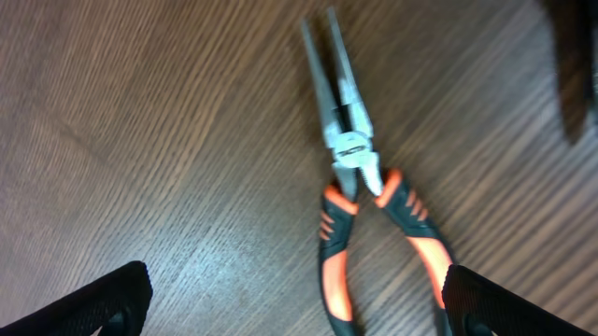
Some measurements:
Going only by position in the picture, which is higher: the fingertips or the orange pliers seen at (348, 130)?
The orange pliers seen at (348, 130)
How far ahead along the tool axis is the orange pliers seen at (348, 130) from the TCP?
5.6 centimetres
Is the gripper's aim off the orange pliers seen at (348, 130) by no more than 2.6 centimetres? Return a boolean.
False
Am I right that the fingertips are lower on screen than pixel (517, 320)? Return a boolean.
False
